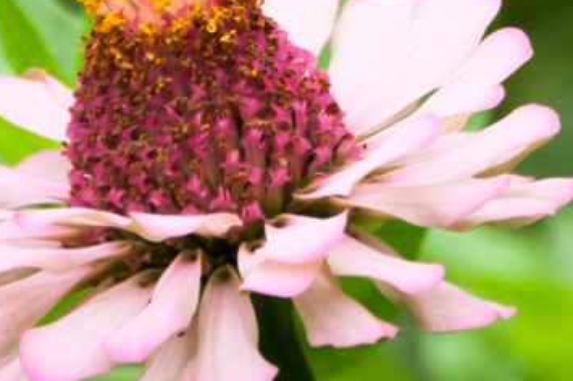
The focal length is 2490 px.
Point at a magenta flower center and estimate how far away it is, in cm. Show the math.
Pixel: (202, 115)
Edge pixels: (73, 121), (334, 105)
Size in the image = √((334 - 73)² + (121 - 105)²) = 261 px
Physical size ≈ 2.6 cm
Distance = focal length · physical size / size in the image = 2490 · 2.6 / 261 = 24.8 cm
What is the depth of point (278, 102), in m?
0.246
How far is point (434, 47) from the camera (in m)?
0.243
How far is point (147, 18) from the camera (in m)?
0.253
